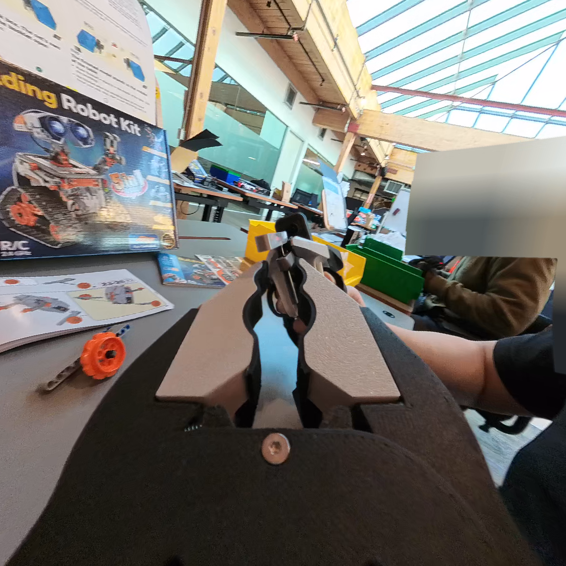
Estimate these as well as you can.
### please estimate depth for the point at (247, 87)
(Unit: inches)
186.5

### please estimate depth for the point at (126, 547)
(Unit: inches)
1.5

### please estimate depth for the point at (437, 536)
(Unit: inches)
1.5

### please estimate depth for the point at (396, 16)
(Unit: inches)
175.1

### please estimate depth for the point at (429, 444)
(Unit: inches)
2.1

### please estimate depth for the point at (170, 185)
(Unit: inches)
18.1

### Please estimate how far the point at (126, 547) lies from the point at (170, 185). (Unit: inches)
20.4

